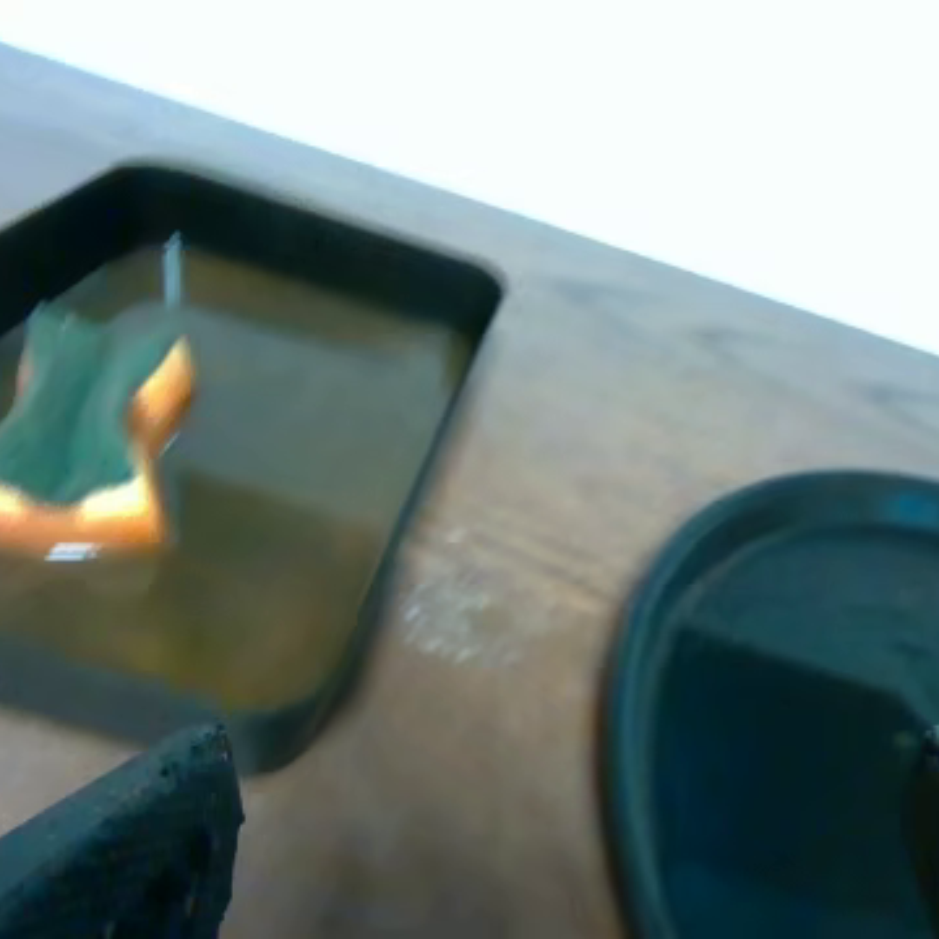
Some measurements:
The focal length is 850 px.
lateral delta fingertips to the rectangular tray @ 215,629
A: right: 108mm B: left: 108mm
B
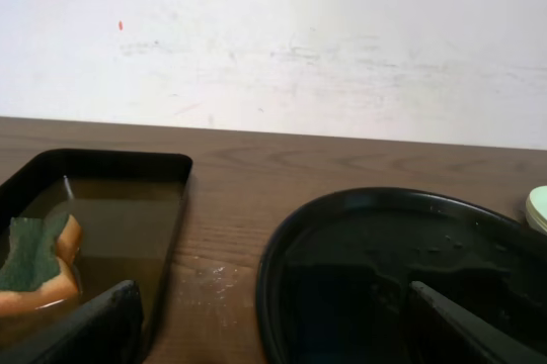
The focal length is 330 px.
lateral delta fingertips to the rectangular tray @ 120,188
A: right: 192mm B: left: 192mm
B
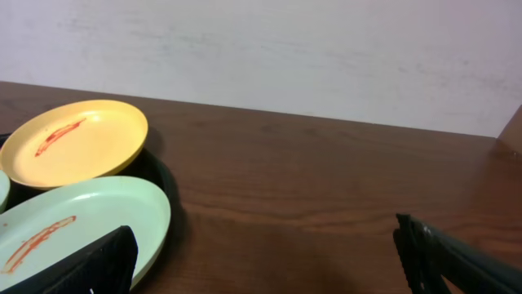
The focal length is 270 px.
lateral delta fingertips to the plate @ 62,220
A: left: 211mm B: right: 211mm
A
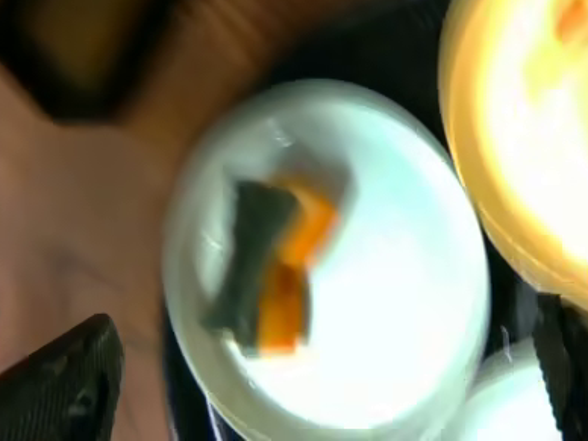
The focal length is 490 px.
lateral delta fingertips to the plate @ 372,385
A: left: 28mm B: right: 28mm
B
